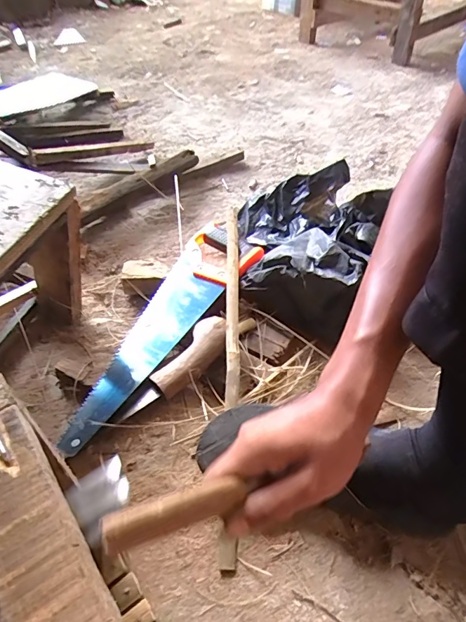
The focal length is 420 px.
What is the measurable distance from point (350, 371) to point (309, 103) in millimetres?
1163

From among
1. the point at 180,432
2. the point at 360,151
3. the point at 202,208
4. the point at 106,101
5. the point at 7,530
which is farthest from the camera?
the point at 106,101

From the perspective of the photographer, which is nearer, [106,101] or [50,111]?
[50,111]

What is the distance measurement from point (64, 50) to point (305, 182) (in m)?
1.49

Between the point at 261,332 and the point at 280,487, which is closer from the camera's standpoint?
the point at 280,487

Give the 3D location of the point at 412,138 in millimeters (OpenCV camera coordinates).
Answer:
(472, -453, 1101)

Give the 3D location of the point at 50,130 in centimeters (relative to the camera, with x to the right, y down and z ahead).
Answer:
(-46.8, -46.3, 107.7)

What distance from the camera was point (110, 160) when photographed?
3.157 feet

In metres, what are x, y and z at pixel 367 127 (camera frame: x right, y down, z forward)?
(0.366, -0.500, 1.141)

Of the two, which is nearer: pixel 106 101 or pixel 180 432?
pixel 180 432

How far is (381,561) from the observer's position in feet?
1.28

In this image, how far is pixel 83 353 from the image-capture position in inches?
21.77

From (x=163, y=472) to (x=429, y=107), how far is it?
1.28 m

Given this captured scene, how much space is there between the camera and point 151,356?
532mm

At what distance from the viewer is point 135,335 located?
0.55m

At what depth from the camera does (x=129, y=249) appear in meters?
0.77

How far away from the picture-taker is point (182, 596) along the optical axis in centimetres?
36.4

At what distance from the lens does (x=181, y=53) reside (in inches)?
63.34

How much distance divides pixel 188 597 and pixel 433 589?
0.736ft

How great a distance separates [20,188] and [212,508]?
38.2 centimetres

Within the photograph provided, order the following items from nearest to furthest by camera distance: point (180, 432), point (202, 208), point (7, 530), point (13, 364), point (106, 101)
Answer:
point (7, 530), point (180, 432), point (13, 364), point (202, 208), point (106, 101)

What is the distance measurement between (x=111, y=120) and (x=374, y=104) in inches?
30.44

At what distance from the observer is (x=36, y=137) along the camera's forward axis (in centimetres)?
106.5
